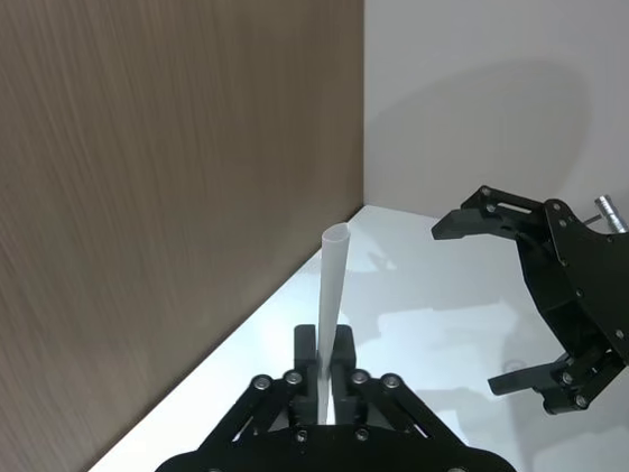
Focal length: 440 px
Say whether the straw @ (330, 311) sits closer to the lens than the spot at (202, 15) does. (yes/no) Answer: yes
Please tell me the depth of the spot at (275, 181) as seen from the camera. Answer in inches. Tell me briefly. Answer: 21.2 in from the camera.
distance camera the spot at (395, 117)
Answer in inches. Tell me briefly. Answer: Roughly 27.2 in from the viewpoint.
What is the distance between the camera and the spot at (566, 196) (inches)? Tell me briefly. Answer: It's roughly 24.6 in from the lens.
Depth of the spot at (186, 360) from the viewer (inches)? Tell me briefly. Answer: Estimated at 18.3 in.
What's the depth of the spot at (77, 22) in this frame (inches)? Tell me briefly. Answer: The depth is 11.5 in.
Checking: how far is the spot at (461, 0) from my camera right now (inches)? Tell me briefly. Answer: It's 22.4 in away.
